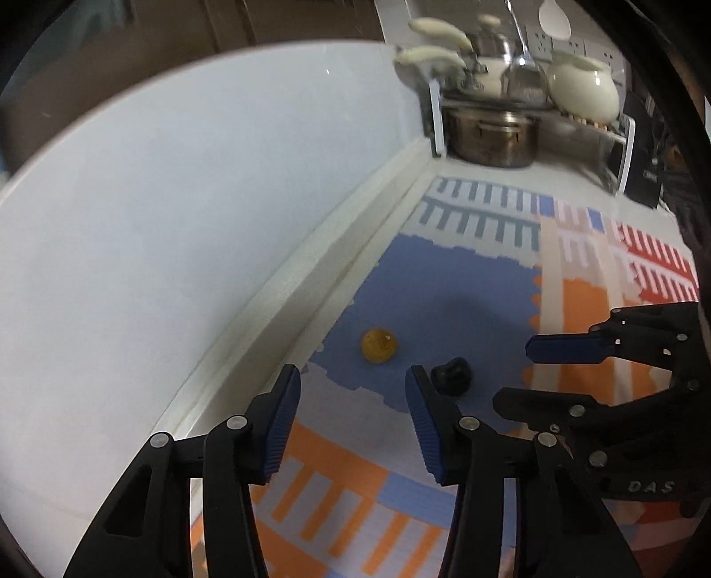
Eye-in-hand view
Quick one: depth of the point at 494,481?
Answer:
5.1 centimetres.
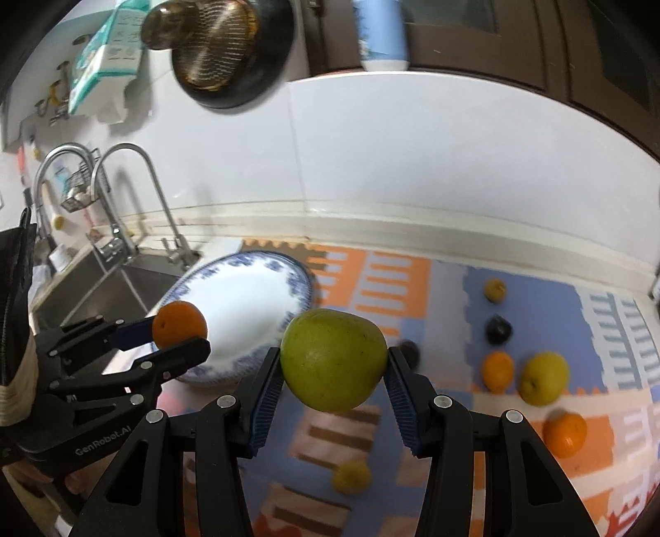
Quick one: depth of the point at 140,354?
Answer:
24.8 centimetres.
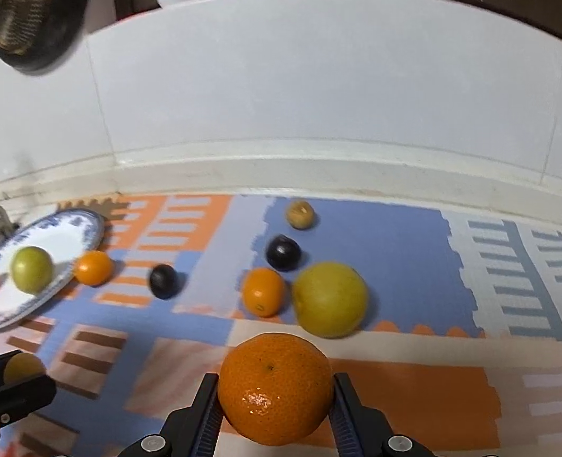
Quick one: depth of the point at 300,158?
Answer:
37.5 centimetres.
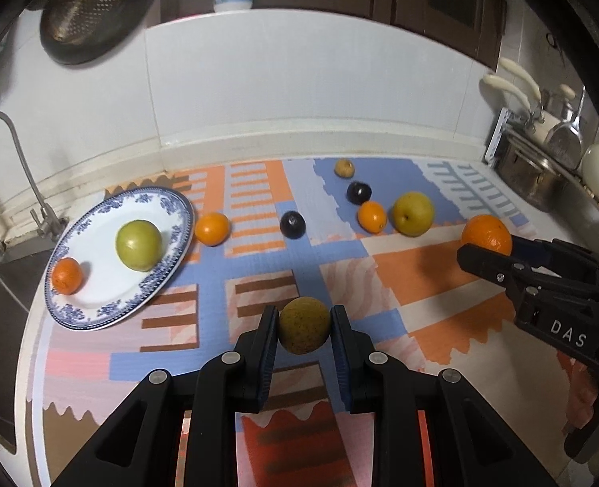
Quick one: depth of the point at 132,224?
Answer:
18.6 centimetres.
